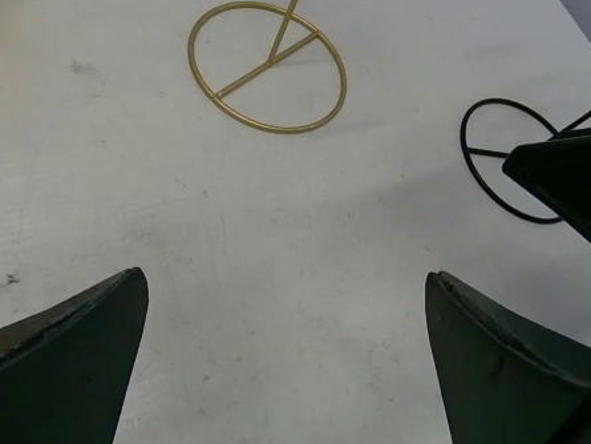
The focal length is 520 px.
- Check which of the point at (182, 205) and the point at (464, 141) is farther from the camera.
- The point at (464, 141).
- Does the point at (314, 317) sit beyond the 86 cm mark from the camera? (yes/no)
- No.
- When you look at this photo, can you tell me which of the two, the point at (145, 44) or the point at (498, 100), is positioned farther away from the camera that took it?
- The point at (498, 100).
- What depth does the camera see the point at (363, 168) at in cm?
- ~44.4 cm.
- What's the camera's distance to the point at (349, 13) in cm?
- ~52.6 cm.
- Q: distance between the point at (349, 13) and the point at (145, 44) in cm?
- ~21.5 cm.
